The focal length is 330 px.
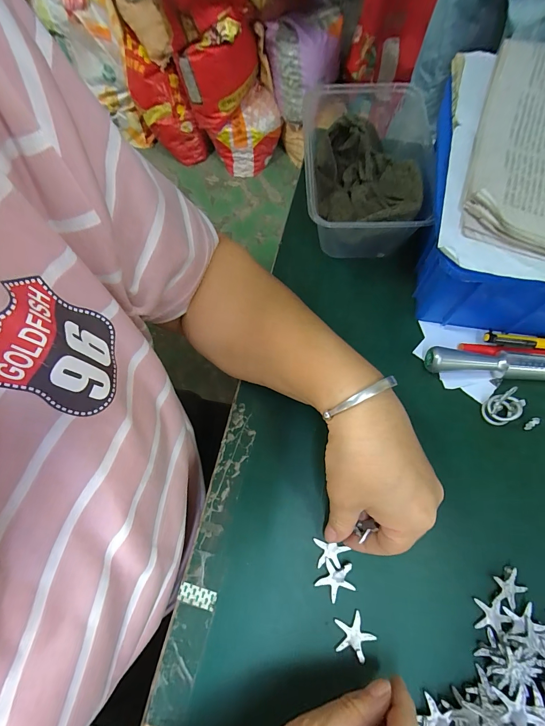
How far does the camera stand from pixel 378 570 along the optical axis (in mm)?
228

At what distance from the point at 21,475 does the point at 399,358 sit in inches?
11.14

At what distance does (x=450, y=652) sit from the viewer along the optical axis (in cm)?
20.5

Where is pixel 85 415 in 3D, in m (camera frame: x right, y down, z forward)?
(-0.097, 0.030, 0.169)

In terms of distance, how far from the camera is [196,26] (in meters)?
1.397

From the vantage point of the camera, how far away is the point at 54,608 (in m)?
0.161

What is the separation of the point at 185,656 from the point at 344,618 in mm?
117

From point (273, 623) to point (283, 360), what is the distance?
7.53 inches

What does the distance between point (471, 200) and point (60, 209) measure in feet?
0.772

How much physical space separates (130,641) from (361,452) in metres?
0.194

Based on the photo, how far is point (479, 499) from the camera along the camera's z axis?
0.815 ft

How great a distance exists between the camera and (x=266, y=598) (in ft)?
0.730

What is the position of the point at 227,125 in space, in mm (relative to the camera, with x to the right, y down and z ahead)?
(-185, -957, 1484)

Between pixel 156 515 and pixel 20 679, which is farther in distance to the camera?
pixel 156 515

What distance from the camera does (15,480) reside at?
156mm

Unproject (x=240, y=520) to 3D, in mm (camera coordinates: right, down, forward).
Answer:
(-25, 128, 244)

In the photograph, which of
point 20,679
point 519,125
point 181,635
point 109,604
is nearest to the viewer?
point 20,679

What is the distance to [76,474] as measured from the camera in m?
0.174

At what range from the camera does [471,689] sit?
193 mm

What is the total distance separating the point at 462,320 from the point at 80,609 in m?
0.351

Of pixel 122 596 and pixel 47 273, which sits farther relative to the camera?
pixel 122 596

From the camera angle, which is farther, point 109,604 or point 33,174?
point 109,604

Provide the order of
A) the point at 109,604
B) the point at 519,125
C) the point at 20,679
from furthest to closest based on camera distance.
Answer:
the point at 519,125 → the point at 109,604 → the point at 20,679
